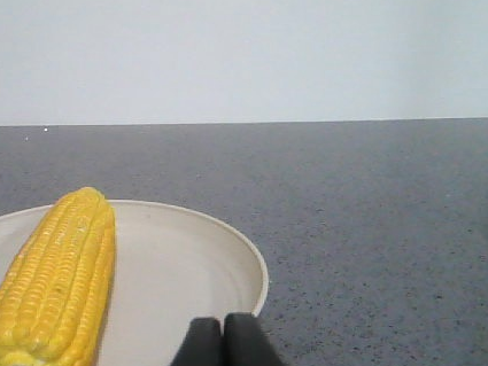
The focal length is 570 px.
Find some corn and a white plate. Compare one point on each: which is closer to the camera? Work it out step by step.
Corn: pixel (38, 335), depth ≈ 22.8 cm
White plate: pixel (185, 266), depth ≈ 36.2 cm
Depths: 22.8 < 36.2
Answer: corn
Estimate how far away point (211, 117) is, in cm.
70.5
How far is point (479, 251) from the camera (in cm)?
40.5
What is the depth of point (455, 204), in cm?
48.4
